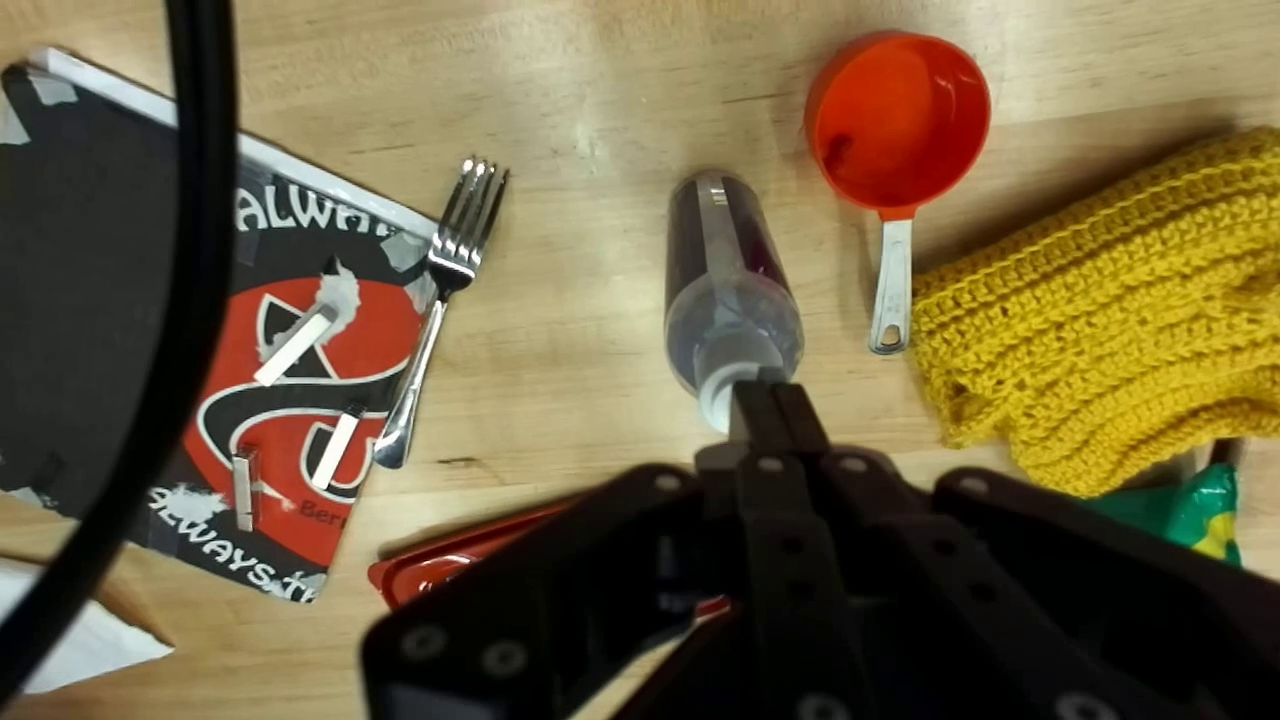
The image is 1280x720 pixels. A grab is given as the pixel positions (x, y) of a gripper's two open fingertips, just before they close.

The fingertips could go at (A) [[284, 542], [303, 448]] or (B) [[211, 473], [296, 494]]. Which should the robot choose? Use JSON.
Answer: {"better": "B", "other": "misses"}

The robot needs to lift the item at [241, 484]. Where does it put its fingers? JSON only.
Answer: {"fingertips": [[228, 478], [279, 490]]}

